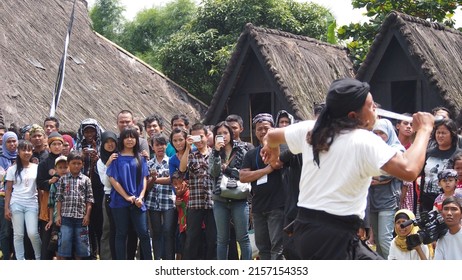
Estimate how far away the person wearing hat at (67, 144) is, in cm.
1186.3
